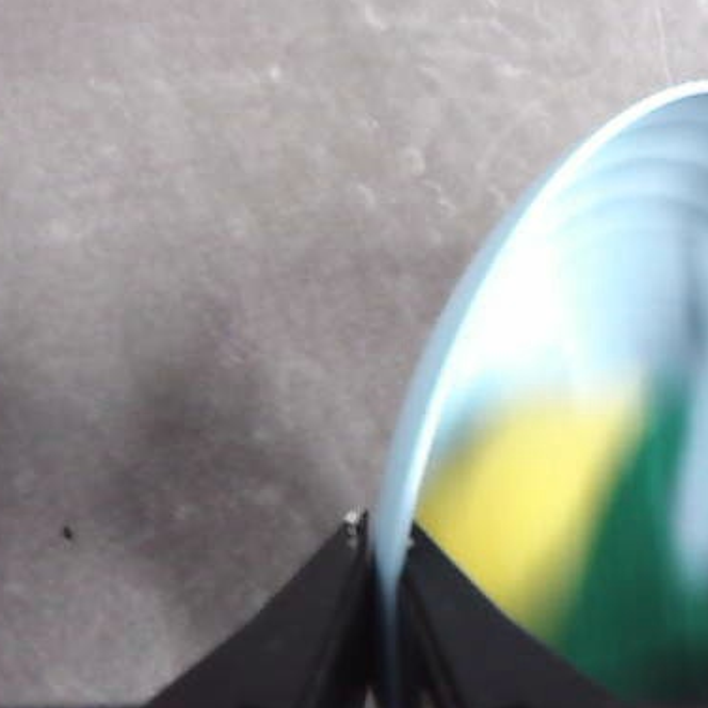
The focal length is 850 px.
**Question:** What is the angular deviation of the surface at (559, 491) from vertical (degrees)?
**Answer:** ~68 deg

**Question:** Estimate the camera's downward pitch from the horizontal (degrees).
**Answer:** ~53 deg

